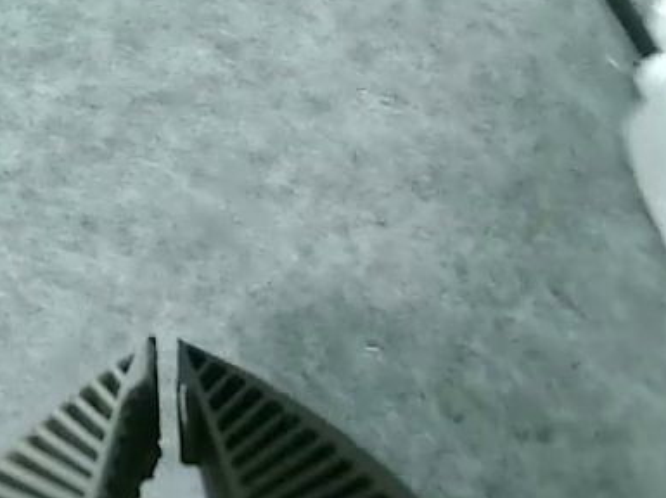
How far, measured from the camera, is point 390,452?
17.6cm

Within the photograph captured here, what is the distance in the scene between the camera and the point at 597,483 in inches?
7.02

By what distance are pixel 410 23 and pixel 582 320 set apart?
3.40 inches

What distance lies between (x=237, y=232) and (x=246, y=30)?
0.184ft

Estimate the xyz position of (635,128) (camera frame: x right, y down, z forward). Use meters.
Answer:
(0.072, -0.029, 0.196)

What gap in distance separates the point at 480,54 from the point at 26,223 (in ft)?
0.403

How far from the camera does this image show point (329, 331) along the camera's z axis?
0.597ft

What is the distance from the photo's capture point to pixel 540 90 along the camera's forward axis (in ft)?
0.674

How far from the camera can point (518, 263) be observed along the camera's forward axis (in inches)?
7.52

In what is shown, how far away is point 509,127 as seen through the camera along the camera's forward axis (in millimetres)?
202

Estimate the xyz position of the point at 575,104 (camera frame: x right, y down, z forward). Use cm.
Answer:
(6.0, -3.7, 20.5)

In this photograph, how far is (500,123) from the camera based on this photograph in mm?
202

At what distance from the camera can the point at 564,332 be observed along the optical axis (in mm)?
187

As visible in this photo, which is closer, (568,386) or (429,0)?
(568,386)

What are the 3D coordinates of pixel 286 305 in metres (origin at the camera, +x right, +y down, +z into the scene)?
(-0.011, 0.013, 0.183)

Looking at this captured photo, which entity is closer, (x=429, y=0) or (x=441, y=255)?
(x=441, y=255)

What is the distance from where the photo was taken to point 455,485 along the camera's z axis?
17.5 cm

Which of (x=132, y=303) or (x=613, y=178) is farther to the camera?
(x=613, y=178)

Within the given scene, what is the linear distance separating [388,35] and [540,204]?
0.191 feet

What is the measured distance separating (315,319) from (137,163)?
58 mm
